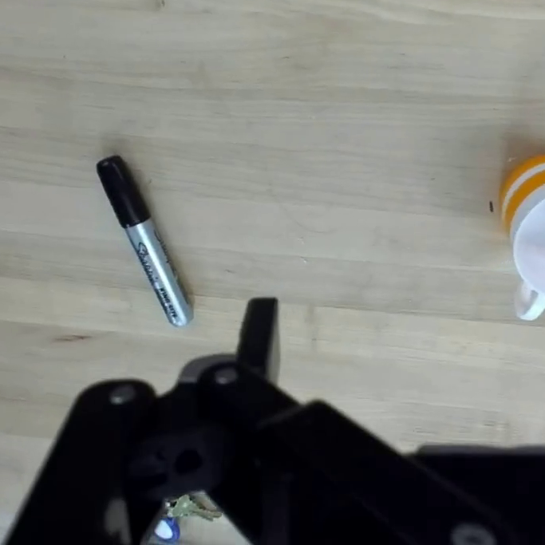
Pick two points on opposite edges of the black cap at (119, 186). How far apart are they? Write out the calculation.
Actual size: about 5.0 cm
Edge pixels: (106, 158), (137, 223)
Size in the image = sqrt((137 - 106)^2 + (223 - 158)^2) = 72 px
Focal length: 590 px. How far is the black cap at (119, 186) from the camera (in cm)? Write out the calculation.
Depth = focal length * actual size / size in the image = 590 * 5.0 / 72 = 41.0 cm
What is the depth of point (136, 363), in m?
0.507
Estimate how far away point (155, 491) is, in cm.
11.2
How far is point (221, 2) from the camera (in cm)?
37.8
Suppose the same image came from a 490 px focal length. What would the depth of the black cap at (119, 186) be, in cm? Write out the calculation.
Depth = focal length * actual size / size in the image = 490 * 5.0 / 72 = 34.0 cm
